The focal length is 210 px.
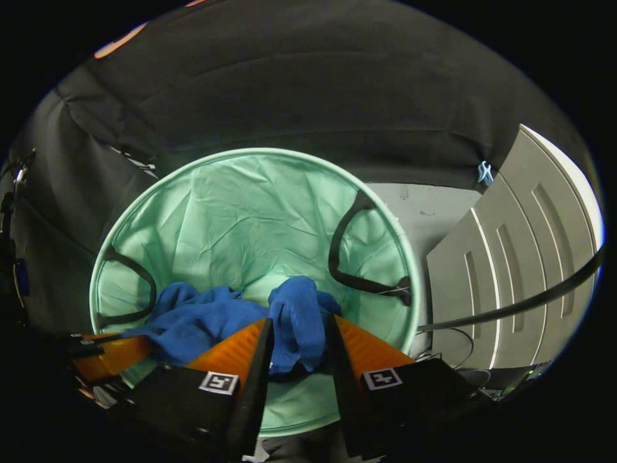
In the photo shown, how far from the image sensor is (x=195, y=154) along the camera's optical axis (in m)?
0.827

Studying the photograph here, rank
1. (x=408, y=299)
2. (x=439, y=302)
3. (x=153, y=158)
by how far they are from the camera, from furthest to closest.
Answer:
1. (x=153, y=158)
2. (x=439, y=302)
3. (x=408, y=299)

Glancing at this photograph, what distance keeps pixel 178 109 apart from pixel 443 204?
139.7 cm

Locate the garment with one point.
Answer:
(298, 321)

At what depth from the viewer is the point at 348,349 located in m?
0.097

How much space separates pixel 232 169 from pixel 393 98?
693 millimetres

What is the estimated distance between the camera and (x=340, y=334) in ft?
0.383

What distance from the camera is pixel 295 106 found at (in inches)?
25.00

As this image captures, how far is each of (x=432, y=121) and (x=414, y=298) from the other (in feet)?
2.892

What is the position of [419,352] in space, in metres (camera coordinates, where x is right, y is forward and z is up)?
(0.586, 0.778, -0.689)

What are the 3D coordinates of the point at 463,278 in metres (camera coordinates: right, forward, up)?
(0.515, 0.524, -0.169)

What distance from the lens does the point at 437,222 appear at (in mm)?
959

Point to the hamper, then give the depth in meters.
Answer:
(253, 152), 0.278 meters

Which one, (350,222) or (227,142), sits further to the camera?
(227,142)

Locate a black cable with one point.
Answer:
(524, 305)

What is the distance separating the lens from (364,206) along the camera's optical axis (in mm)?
252

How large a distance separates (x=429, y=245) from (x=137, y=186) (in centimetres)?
145.1

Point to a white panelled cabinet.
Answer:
(510,257)

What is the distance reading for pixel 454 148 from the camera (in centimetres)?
77.6

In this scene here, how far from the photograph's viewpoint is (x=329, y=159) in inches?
37.16

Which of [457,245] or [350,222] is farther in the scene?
[457,245]
